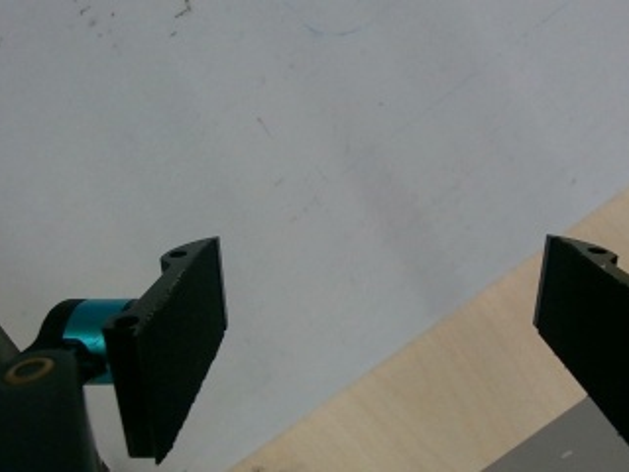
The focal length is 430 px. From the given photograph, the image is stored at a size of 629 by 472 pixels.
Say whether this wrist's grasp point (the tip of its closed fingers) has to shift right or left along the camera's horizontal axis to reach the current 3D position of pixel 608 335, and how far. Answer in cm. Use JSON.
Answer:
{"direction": "right", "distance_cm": 4.0}

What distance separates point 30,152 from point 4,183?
1.16 inches

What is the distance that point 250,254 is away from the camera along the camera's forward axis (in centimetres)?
30.5

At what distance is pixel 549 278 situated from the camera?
0.322 ft

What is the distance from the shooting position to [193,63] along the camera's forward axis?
0.990ft

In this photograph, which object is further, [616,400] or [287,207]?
[287,207]

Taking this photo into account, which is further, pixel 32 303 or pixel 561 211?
pixel 32 303

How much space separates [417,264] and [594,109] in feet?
0.54

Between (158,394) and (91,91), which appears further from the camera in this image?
(91,91)

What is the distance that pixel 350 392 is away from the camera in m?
0.32

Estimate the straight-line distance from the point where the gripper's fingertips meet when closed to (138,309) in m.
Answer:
0.06

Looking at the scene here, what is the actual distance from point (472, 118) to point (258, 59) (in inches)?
6.08

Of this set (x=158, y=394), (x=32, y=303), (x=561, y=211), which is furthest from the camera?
(x=32, y=303)

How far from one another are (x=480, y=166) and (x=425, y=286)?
0.09 metres

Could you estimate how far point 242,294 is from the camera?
1.006 feet

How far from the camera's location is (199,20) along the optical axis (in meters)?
0.30

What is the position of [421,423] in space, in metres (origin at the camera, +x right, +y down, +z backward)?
(0.081, 0.141, -0.316)

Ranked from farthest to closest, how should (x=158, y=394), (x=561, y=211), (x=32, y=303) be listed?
(x=32, y=303)
(x=561, y=211)
(x=158, y=394)

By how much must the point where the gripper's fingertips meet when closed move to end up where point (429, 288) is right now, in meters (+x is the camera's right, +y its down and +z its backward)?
(0.067, 0.030, -0.187)

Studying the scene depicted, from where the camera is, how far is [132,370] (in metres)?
0.07

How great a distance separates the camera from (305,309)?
305 millimetres

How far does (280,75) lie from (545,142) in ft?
0.62

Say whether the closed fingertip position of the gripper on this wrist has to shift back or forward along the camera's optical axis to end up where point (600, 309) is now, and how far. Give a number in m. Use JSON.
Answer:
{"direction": "back", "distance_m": 0.033}

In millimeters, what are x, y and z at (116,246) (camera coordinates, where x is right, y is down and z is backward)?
(-140, 8, -311)

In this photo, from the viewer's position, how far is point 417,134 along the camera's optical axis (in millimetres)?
294

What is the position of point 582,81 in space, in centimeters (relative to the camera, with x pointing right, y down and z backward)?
(18.6, -10.7, -28.5)

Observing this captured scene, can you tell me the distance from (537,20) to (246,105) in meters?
0.21
